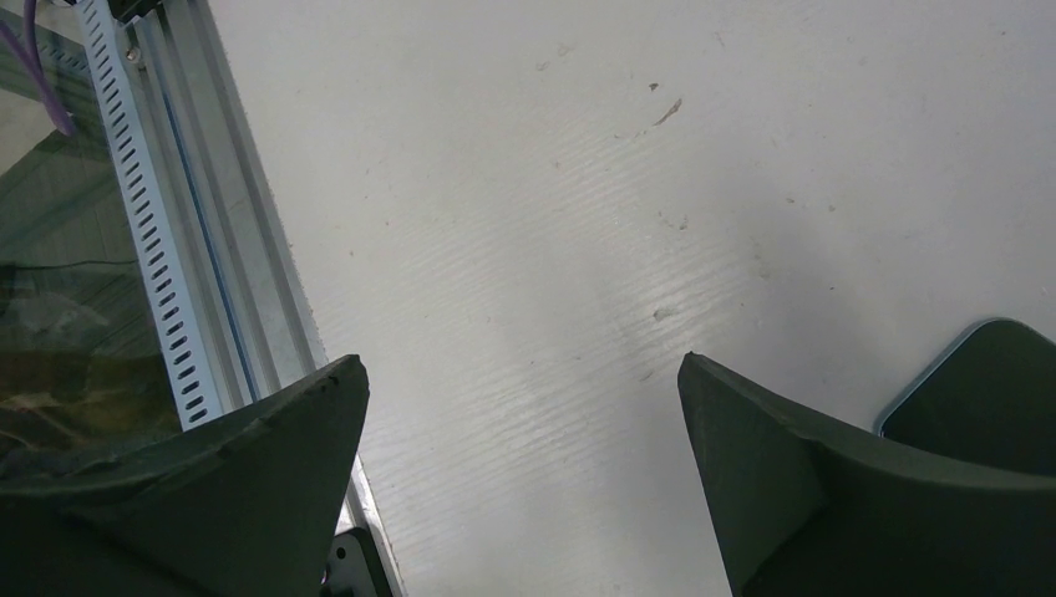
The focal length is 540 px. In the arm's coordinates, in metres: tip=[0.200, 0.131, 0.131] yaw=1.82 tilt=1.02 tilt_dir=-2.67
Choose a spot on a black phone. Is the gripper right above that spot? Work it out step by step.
Black phone: pixel (973, 413)
Where the gripper would land: (613, 363)
Gap right in the picture ≈ 0.146 m
Gap up in the picture ≈ -0.020 m
Picture right, in the arm's axes = (cos(yaw), sin(yaw)) = (cos(1.82), sin(1.82)) = (-0.247, 0.969)
Picture up, in the arm's axes = (-sin(yaw), cos(yaw)) = (-0.969, -0.247)
Move = gap right × picture right + gap up × picture up = 0.146 × (-0.247, 0.969) + (-0.020) × (-0.969, -0.247) = (-0.017, 0.146) m
New position = tip + move = (0.200, 0.131) + (-0.017, 0.146) = (0.183, 0.277) m
Length of the move = √((-0.017)² + 0.146²) = 0.147 m
Lined up (within 0.02 m)? 0.147 ≥ 0.02, so no
